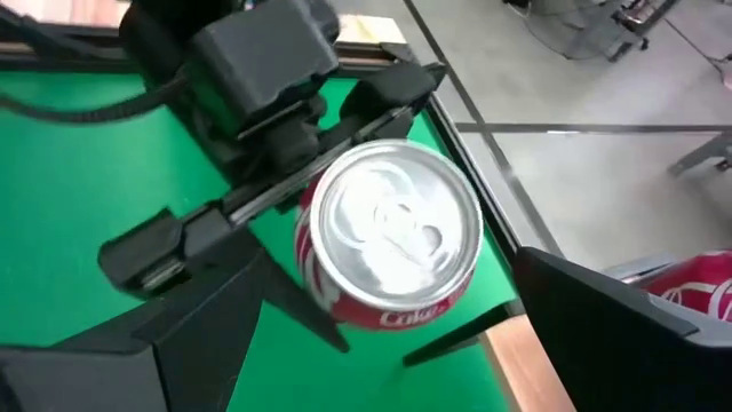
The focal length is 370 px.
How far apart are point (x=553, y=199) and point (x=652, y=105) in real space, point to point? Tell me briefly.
The distance is about 1737 mm.

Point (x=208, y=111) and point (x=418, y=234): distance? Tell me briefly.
About 101 mm.

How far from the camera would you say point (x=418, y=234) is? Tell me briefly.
118 mm.

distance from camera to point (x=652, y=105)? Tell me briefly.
That's 2874 mm.

